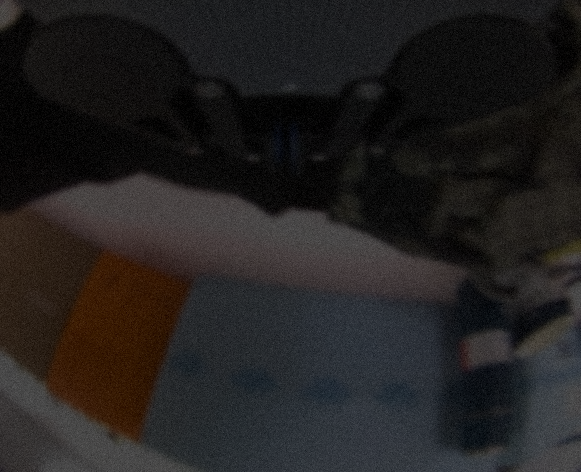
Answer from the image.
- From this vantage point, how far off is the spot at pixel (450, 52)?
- 0.042m
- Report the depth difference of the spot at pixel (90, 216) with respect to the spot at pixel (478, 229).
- 0.136m
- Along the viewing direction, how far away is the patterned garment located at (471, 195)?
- 0.157m
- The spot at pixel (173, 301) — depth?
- 0.439m
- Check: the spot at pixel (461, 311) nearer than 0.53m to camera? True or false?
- True
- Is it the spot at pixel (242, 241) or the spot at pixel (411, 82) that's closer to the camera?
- The spot at pixel (411, 82)
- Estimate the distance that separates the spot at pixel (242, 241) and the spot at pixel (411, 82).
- 0.241m
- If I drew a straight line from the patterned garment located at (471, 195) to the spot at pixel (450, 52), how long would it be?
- 0.147m
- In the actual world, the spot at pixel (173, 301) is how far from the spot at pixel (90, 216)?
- 0.210m
